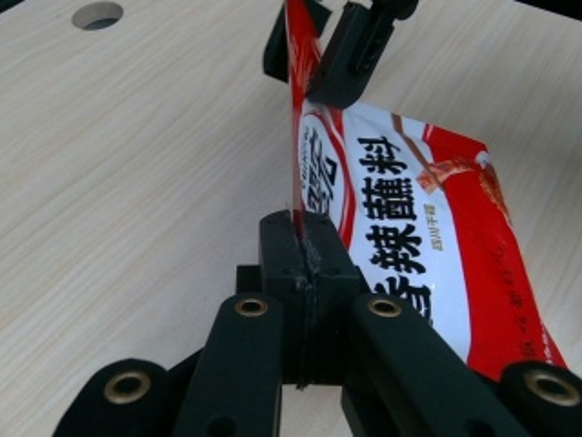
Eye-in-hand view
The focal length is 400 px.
Query: What depth does the camera see the spot at pixel 4,406 at? In metres, please.
Result: Approx. 0.185 m
Query: What is the depth value of the spot at pixel 131,281? In metres, please.
Result: Approx. 0.224 m
Query: What's the depth of the spot at pixel 348,37 in this frame? In metres, please.
Result: Approx. 0.157 m
Query: Which of the spot at pixel 275,290 and the spot at pixel 157,117 is the camera farther from?
Result: The spot at pixel 157,117
Query: Where along the depth axis is the spot at pixel 11,376, counting from the camera? In metres, please.
Result: Approx. 0.193 m
